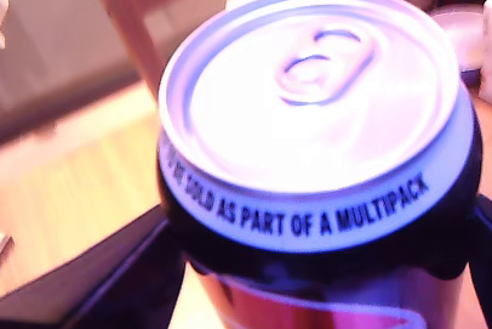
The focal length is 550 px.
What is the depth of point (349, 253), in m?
0.08
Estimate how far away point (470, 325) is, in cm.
42.2
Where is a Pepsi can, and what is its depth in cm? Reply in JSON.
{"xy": [319, 156], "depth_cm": 8.4}
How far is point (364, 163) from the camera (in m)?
0.08
